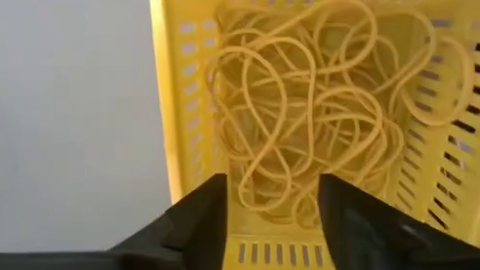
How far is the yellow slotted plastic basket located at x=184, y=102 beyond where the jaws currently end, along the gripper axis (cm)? About 1.0 centimeters.
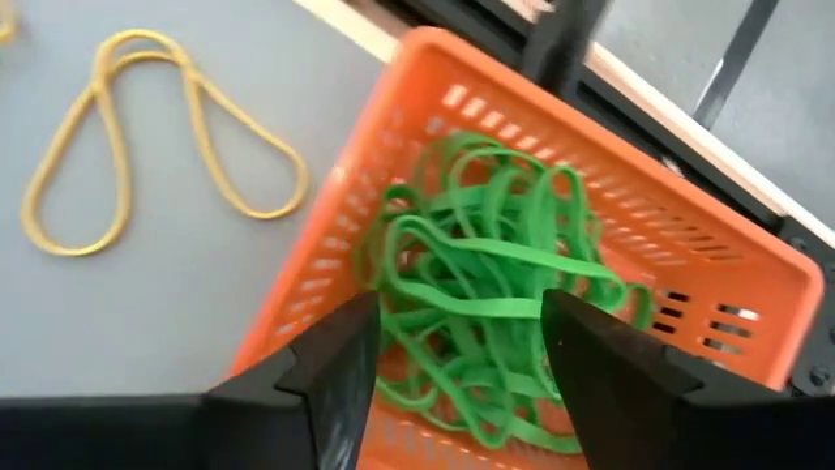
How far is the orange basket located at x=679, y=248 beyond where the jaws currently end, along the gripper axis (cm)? About 5.2 centimeters.
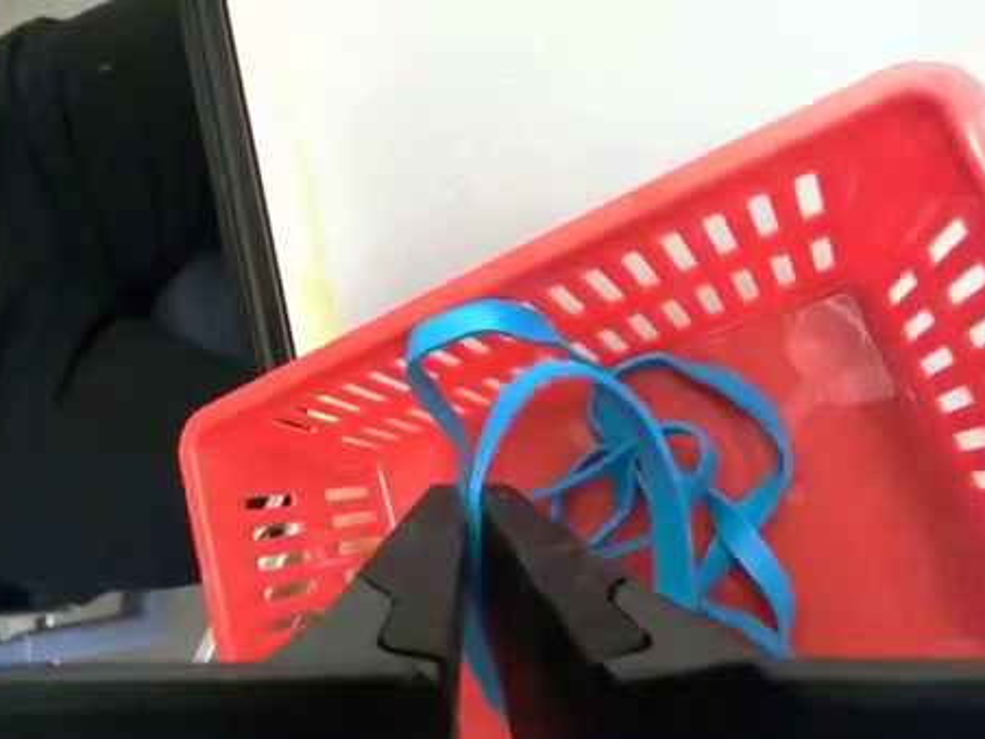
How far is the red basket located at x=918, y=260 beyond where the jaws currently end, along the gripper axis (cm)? About 1.7 centimeters.
